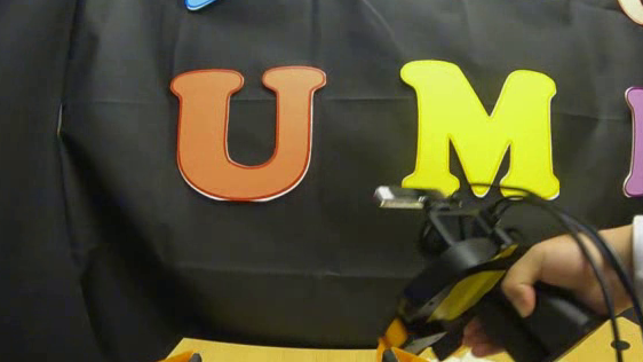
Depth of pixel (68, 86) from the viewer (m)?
Estimated at 0.668 metres.
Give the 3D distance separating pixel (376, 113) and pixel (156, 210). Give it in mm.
About 486 millimetres.
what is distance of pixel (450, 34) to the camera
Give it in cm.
Looks like 66.6 centimetres.
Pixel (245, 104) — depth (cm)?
About 69.0 centimetres.
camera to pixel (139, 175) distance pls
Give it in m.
0.684 metres, roughly.
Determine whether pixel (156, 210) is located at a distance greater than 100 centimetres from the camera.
no
